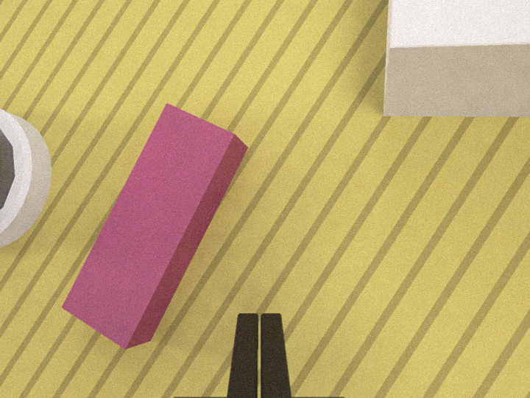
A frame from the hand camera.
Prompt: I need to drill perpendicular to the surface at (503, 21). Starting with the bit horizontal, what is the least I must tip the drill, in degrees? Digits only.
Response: 90

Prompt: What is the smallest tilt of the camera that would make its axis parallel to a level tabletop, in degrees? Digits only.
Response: 74

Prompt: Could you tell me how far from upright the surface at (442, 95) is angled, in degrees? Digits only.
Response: 0

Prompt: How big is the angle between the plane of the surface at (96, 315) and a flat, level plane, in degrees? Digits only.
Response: 0

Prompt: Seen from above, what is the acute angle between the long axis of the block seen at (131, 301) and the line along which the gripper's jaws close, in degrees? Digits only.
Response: 63

